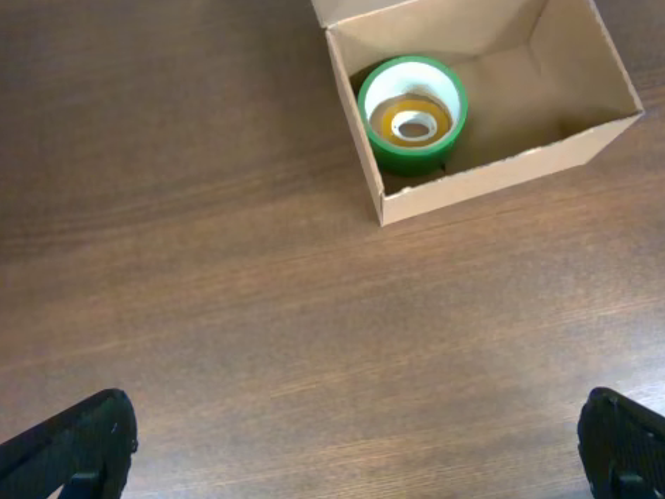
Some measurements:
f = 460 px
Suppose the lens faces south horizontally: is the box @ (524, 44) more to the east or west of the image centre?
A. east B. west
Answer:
B
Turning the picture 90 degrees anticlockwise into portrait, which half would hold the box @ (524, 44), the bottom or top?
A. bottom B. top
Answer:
B
